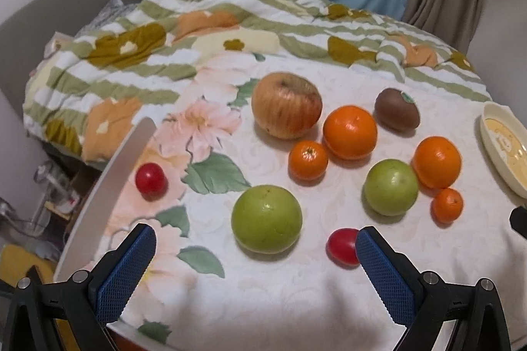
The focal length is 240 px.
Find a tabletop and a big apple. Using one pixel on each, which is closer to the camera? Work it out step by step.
Tabletop: pixel (277, 292), depth: about 16.3 cm
Big apple: pixel (286, 104), depth: about 20.5 cm
Comparison: 16.3 < 20.5
Closer: tabletop
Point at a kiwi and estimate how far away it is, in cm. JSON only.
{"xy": [397, 109], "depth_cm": 23.5}
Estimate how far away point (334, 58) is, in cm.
66.1
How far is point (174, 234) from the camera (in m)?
0.193
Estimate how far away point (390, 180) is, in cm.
17.1
